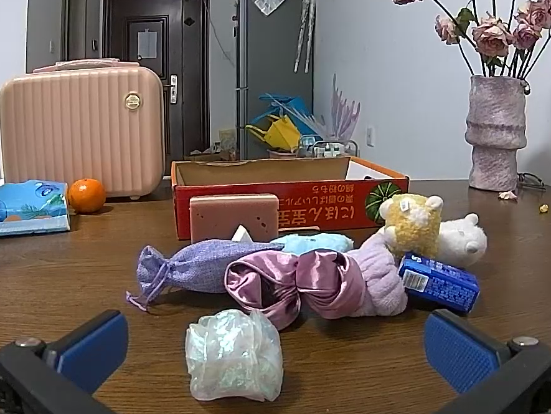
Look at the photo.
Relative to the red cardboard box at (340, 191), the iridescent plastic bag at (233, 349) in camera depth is closer.
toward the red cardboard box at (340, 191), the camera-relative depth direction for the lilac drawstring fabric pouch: farther
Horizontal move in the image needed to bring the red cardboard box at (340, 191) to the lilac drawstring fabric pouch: left.
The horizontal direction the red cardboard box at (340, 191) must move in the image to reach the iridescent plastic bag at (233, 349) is left.
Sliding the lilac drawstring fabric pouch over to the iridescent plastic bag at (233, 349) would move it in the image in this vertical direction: down.
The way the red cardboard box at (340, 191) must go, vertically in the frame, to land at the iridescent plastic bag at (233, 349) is down.
